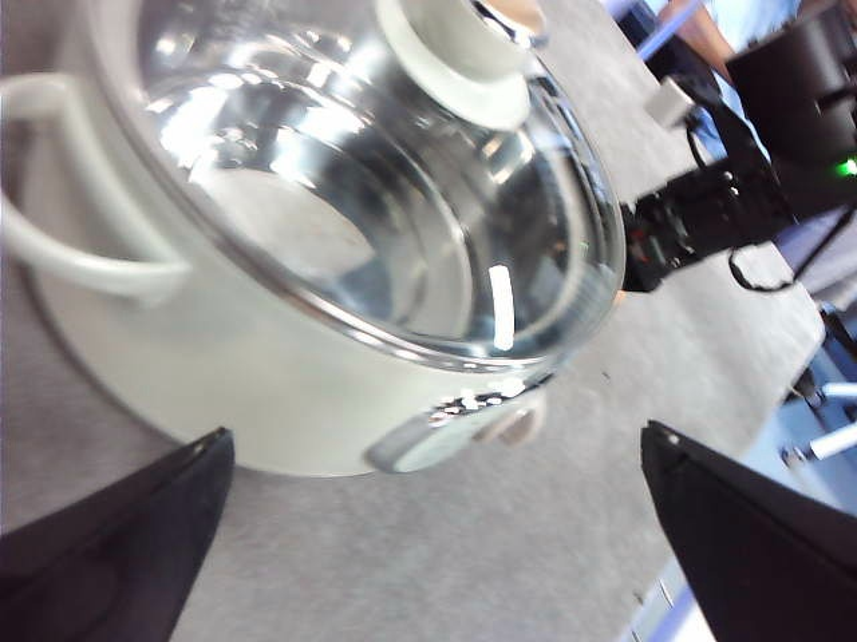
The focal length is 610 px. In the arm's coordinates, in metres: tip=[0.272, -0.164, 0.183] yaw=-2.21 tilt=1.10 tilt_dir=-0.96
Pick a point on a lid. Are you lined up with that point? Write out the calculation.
Lid: at (453, 240)
Where the gripper would land if lowered vertically: (212, 606)
Offset right in the image ≈ 0.084 m
Offset up in the image ≈ 0.208 m
Image right, in the arm's axes = (cos(yaw), sin(yaw)) = (cos(-2.21), sin(-2.21)) = (-0.597, -0.803)
Image up, in the arm's axes = (-sin(yaw), cos(yaw)) = (0.803, -0.597)
Move = offset right × image right + offset up × image up = 0.084 × (-0.597, -0.803) + 0.208 × (0.803, -0.597) = (0.117, -0.192) m
Target = tip + move = (0.272, -0.164) + (0.117, -0.192) = (0.389, -0.356) m
Length of the move = √(0.117² + (-0.192)²) = 0.225 m
Lined up (within 0.02 m)? 0.225 ≥ 0.02, so no
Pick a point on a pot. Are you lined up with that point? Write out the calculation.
Pot: at (319, 230)
Where the gripper would land if lowered vertically: (212, 606)
Offset right in the image ≈ 0.014 m
Offset up in the image ≈ 0.213 m
Image right, in the arm's axes = (cos(yaw), sin(yaw)) = (cos(-2.21), sin(-2.21)) = (-0.597, -0.803)
Image up, in the arm's axes = (-sin(yaw), cos(yaw)) = (0.803, -0.597)
Move = offset right × image right + offset up × image up = 0.014 × (-0.597, -0.803) + 0.213 × (0.803, -0.597) = (0.163, -0.138) m
Target = tip + move = (0.272, -0.164) + (0.163, -0.138) = (0.435, -0.302) m
Length of the move = √(0.163² + (-0.138)²) = 0.214 m
Lined up (within 0.02 m)? 0.214 ≥ 0.02, so no
